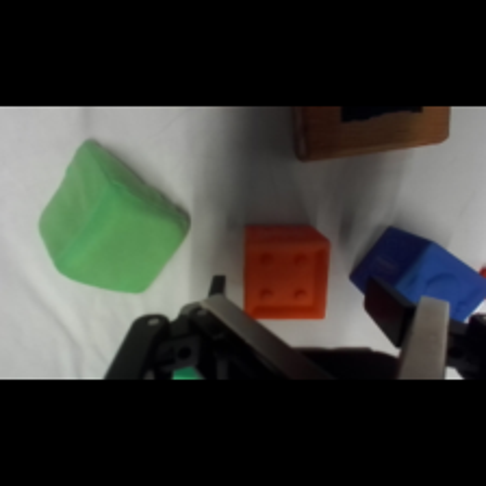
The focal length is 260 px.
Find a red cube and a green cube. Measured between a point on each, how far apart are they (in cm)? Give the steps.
Red cube: pixel (285, 272), depth ≈ 17.4 cm
Green cube: pixel (113, 218), depth ≈ 16.8 cm
Offset in the image plane ≈ 11.6 cm
Depth offset = 17.4 - 16.8 = 0.6 cm
Distance = sqrt(offset in the image plane^2 + depth offset^2) = sqrt(11.6^2 + 0.6^2) = 11.6 cm
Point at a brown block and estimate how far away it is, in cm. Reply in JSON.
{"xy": [369, 131], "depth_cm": 16.3}
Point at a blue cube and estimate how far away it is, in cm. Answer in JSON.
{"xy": [417, 276], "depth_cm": 17.3}
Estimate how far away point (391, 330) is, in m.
0.122
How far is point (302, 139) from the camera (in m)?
0.170
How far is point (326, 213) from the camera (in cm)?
21.3
